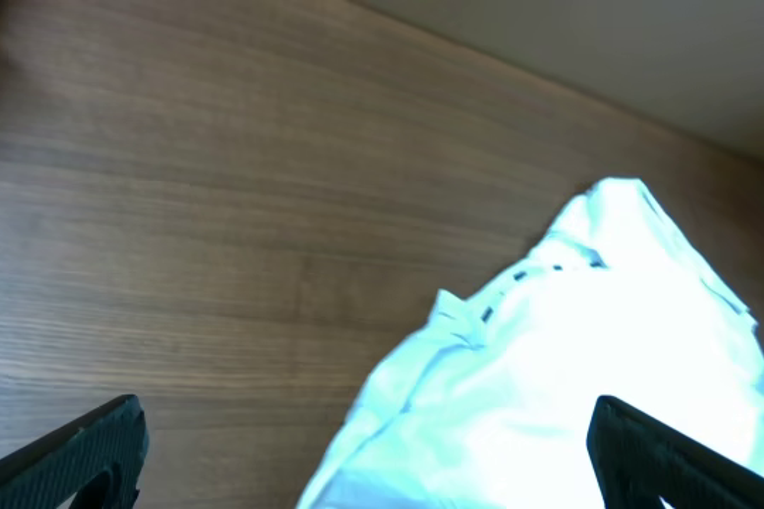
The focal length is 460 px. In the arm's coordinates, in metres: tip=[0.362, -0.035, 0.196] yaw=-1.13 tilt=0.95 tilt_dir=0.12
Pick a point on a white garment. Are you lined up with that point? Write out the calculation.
White garment: at (611, 317)
Spot straight below the gripper: (227, 445)
Gap right in the picture: about 0.349 m
Gap up in the picture: about 0.124 m
Picture right, in the arm's axes = (cos(yaw), sin(yaw)) = (cos(-1.13), sin(-1.13)) = (0.427, -0.904)
Picture up, in the arm's axes = (-sin(yaw), cos(yaw)) = (0.904, 0.427)
Move = gap right * picture right + gap up * picture up = 0.349 * (0.427, -0.904) + 0.124 * (0.904, 0.427) = (0.261, -0.263) m
New position = tip + move = (0.362, -0.035) + (0.261, -0.263) = (0.623, -0.298) m
Length of the move = sqrt(0.261^2 + (-0.263)^2) = 0.371 m
Lined up (within 0.02 m)? 0.371 >= 0.02, so no
